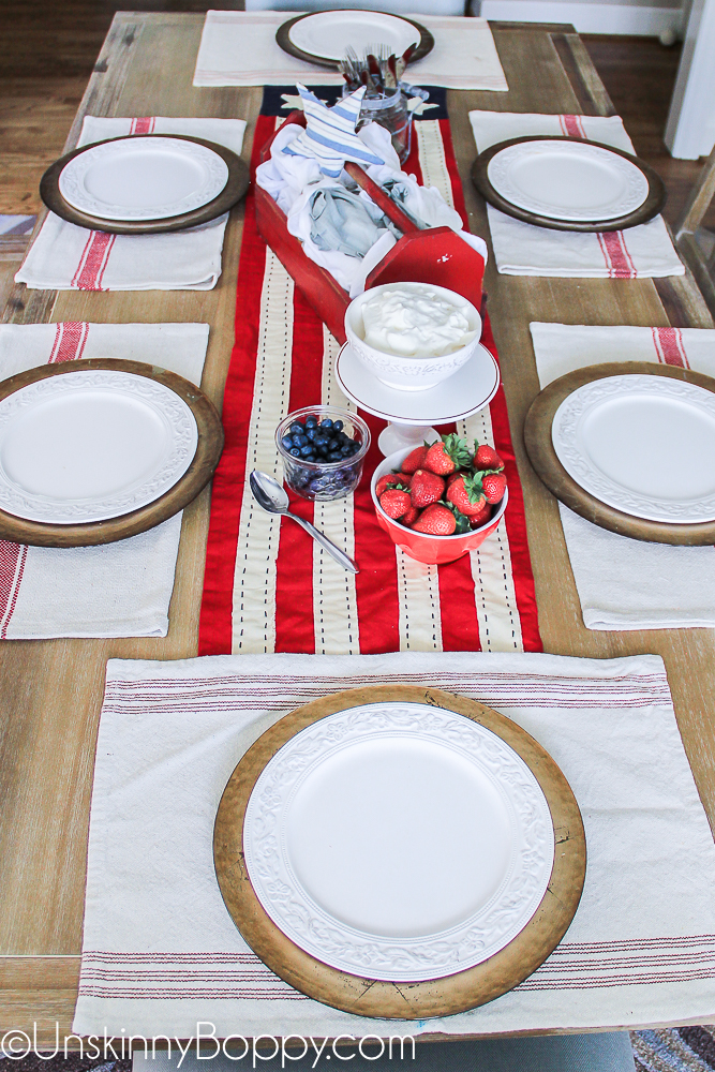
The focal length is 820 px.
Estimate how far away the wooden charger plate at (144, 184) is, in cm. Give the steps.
Opposite edges: (39, 185), (248, 185)
True size across the view ≈ 30.8 cm
Size in pixels = 248 - 39 = 209 px
Depth = focal length * true size / size in pixels = 820 * 30.8 / 209 = 120.8 cm
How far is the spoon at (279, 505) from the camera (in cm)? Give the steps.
Opposite edges: (252, 471), (354, 573)
True size across the view ≈ 15.1 cm
Size in pixels = sqrt((354 - 252)^2 + (573 - 471)^2) = 144 px
Depth = focal length * true size / size in pixels = 820 * 15.1 / 144 = 86.0 cm
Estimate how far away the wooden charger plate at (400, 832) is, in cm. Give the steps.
Opposite edges: (212, 851), (585, 851)
True size across the view ≈ 25.3 cm
Size in pixels = 585 - 212 = 373 px
Depth = focal length * true size / size in pixels = 820 * 25.3 / 373 = 55.6 cm
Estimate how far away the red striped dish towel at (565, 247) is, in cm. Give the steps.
Opposite edges: (496, 264), (684, 265)
True size across the view ≈ 27.5 cm
Size in pixels = sqrt((684 - 496)^2 + (265 - 264)^2) = 188 px
Depth = focal length * true size / size in pixels = 820 * 27.5 / 188 = 119.9 cm
